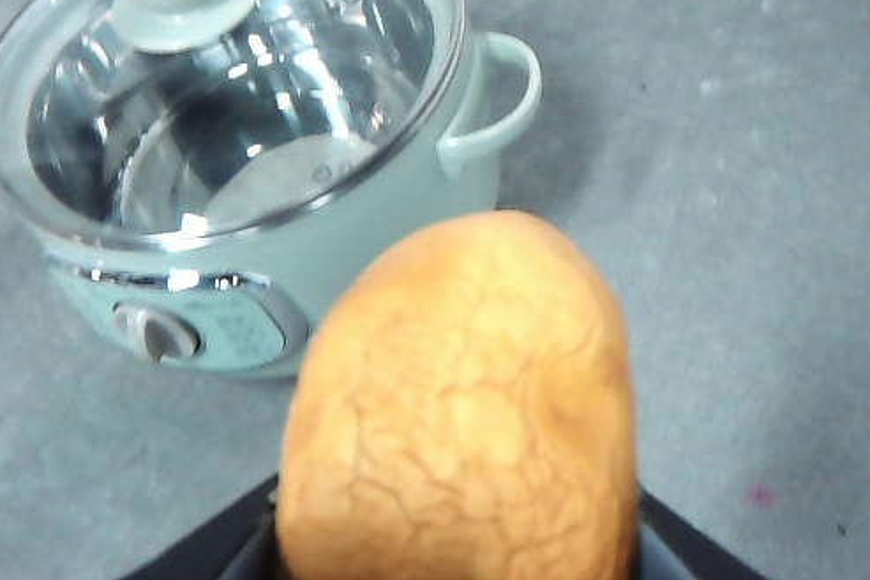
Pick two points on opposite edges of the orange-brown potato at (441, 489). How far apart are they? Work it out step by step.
Physical size ≈ 4.6 cm
Edge pixels: (281, 477), (635, 505)
Size in pixels = √((635 - 281)² + (505 - 477)²) = 355 px
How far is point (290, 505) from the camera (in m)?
0.099
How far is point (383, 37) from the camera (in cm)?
45.1
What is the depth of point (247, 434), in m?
0.430
